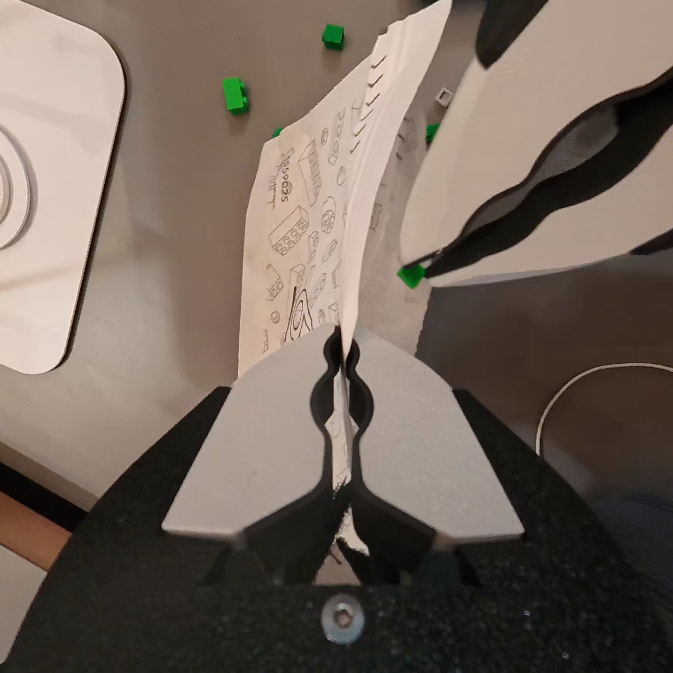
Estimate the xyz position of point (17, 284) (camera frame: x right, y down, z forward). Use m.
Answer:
(-0.221, -0.035, 0.264)

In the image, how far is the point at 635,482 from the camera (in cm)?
24.5

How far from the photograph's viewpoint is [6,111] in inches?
9.72

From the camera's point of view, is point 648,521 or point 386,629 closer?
point 386,629

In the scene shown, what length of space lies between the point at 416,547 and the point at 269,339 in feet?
0.540

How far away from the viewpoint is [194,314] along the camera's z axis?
259 mm

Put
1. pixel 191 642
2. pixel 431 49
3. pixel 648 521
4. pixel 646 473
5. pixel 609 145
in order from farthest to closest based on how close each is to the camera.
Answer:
pixel 646 473, pixel 648 521, pixel 431 49, pixel 609 145, pixel 191 642

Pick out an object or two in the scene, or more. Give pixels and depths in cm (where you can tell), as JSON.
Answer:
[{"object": "small green brick", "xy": [410, 277], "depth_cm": 13.3}, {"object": "white cable", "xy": [599, 369]}, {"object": "white paper bag", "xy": [307, 216], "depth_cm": 18.6}]

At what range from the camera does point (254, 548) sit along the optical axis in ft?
0.204

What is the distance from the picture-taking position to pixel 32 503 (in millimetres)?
294

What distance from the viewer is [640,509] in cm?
22.0

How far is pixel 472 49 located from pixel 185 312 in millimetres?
233

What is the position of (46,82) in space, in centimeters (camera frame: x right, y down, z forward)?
(-17.9, -15.5, 24.2)

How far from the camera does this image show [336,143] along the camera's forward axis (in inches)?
6.56

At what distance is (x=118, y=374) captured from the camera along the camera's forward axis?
0.888ft

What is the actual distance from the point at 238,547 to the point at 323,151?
0.167m

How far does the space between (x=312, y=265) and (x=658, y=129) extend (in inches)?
4.70

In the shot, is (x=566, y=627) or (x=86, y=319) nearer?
(x=566, y=627)
